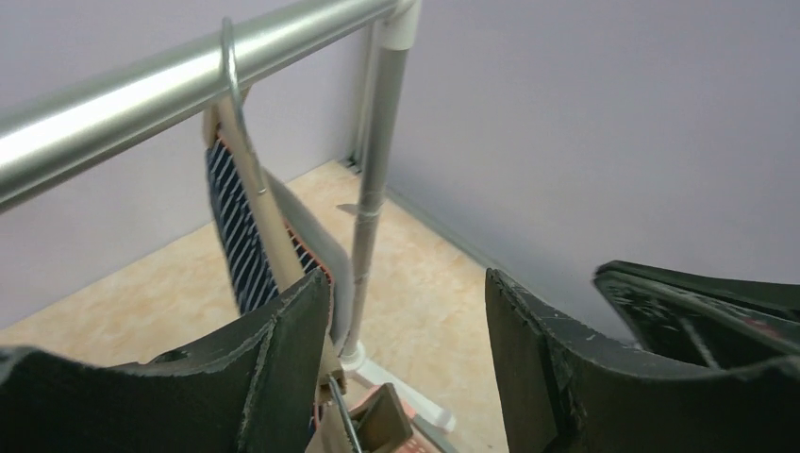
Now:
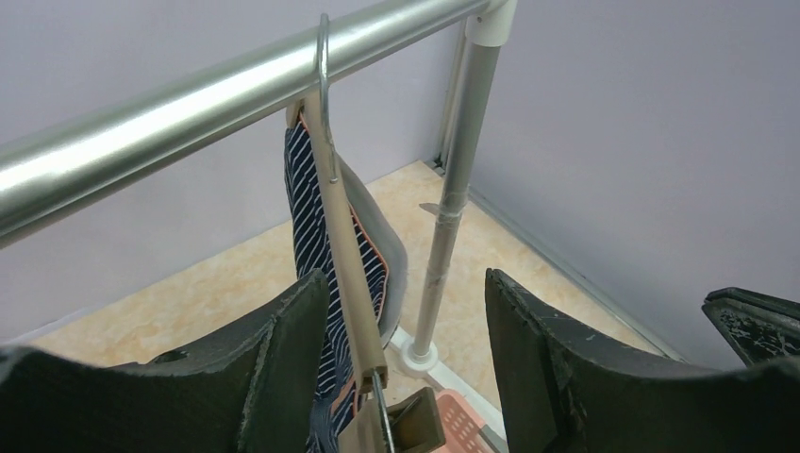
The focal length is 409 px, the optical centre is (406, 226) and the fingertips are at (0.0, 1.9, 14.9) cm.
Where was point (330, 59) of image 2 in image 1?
[239, 65]
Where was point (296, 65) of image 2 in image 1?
[203, 71]
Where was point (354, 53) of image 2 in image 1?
[263, 58]
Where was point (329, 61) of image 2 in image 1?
[238, 67]
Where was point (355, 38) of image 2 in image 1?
[262, 43]
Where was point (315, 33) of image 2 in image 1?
[219, 38]
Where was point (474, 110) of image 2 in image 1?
[386, 112]
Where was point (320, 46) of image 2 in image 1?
[225, 52]
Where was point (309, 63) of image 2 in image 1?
[216, 69]
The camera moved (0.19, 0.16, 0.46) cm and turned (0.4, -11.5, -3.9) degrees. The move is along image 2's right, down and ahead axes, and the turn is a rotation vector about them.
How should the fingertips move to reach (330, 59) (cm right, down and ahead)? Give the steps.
Same point in image 1: (239, 65)
Lens distortion: small
With the camera's turn undone = (239, 65) rotated by (-0.4, 11.5, 3.9) degrees = (339, 69)
Shift in y = 69 − 59 = 10 px
Pixels from centre = 69 − 226 = -157 px
Depth = (focal length × move down − pixels from centre × move ahead) ÷ shift = (409 × 0.16 − (-157) × 0.46) ÷ 10 = (65.44 − (-72.22)) ÷ 10 = 137.66 ÷ 10 = 13.8 cm
Right of the camera = (x − centre x) × depth ÷ focal length = (330 − 406) × 13.8 ÷ 409 = -2.6 cm
Down from the camera = (y − centre y) × depth ÷ focal length = (59 − 226) × 13.8 ÷ 409 = -5.6 cm
Offset = (right, down, depth) − fingertips = (-2.6, -5.6, 13.8) − (0.0, 1.9, 14.9) = (-2.6, -7.5, -1.1) cm
Would the fingertips close on that exact spot? no
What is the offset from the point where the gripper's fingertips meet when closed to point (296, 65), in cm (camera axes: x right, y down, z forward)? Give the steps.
Same point in image 1: (203, 71)
Lens distortion: small, but the shift is too small to rely on once the turn is undone
Estimated depth ≈ 13.4 cm
Right of the camera = (x − centre x) × depth ÷ focal length = (296 − 406) × 13.4 ÷ 409 = -3.6 cm
Down from the camera = (y − centre y) × depth ÷ focal length = (65 − 226) × 13.4 ÷ 409 = -5.3 cm
Offset = (right, down, depth) − fingertips = (-3.6, -5.3, 13.4) − (0.0, 1.9, 14.9) = (-3.6, -7.2, -1.5) cm
Would the fingertips close on that exact spot? no
